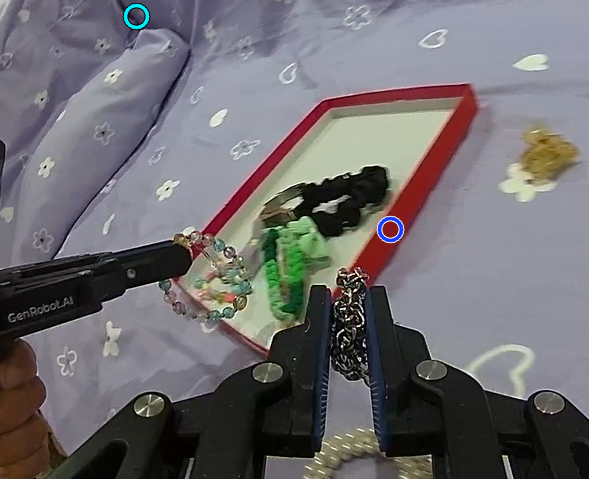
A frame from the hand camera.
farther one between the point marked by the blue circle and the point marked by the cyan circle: The point marked by the cyan circle.
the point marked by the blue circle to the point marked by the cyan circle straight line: 93.1 centimeters.
